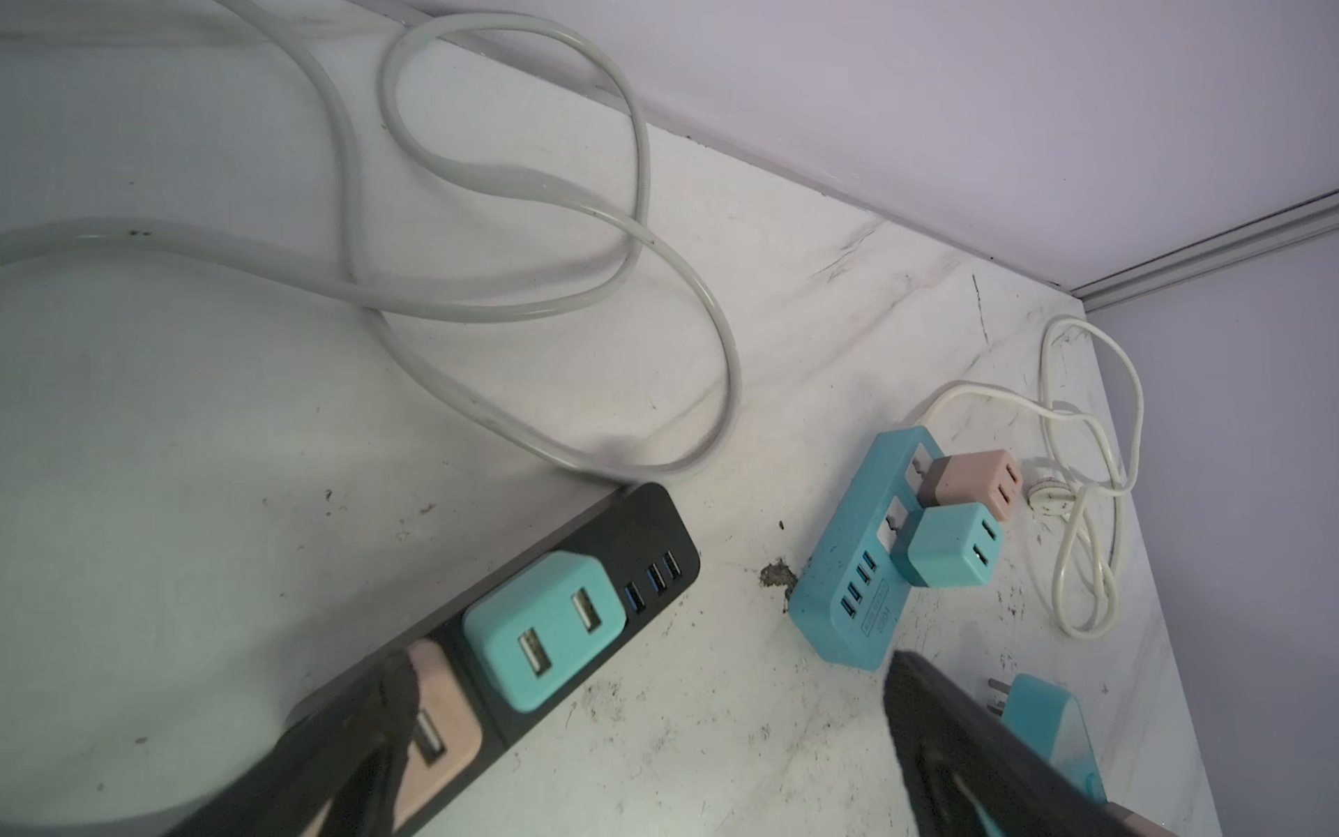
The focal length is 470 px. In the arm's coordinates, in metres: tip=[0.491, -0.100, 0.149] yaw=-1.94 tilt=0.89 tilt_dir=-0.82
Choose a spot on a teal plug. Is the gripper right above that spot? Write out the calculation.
Teal plug: at (541, 626)
Where the gripper would land: (567, 649)
Offset right in the image ≈ -0.009 m
Offset up in the image ≈ 0.006 m
Image right, in the arm's axes = (cos(yaw), sin(yaw)) = (cos(-1.94), sin(-1.94)) = (-0.361, -0.933)
Image up, in the arm's axes = (-sin(yaw), cos(yaw)) = (0.933, -0.361)
Move = offset right × image right + offset up × image up = -0.009 × (-0.361, -0.933) + 0.006 × (0.933, -0.361) = (0.009, 0.006) m
New position = tip + move = (0.491, -0.100) + (0.009, 0.006) = (0.500, -0.094) m
Distance to move = √(0.009² + 0.006²) = 0.011 m
Lined up (within 0.02 m)? 0.011 < 0.02, so yes
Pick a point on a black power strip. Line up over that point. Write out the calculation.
Black power strip: at (630, 530)
Where the gripper would land: (567, 649)
Offset right in the image ≈ 0.040 m
Offset up in the image ≈ 0.037 m
Image right, in the arm's axes = (cos(yaw), sin(yaw)) = (cos(-1.94), sin(-1.94)) = (-0.361, -0.933)
Image up, in the arm's axes = (-sin(yaw), cos(yaw)) = (0.933, -0.361)
Move = offset right × image right + offset up × image up = 0.040 × (-0.361, -0.933) + 0.037 × (0.933, -0.361) = (0.020, -0.051) m
New position = tip + move = (0.491, -0.100) + (0.020, -0.051) = (0.511, -0.151) m
Distance to move = √(0.020² + (-0.051)²) = 0.055 m
Lined up already (within 0.02 m)? 0.055 ≥ 0.02, so no
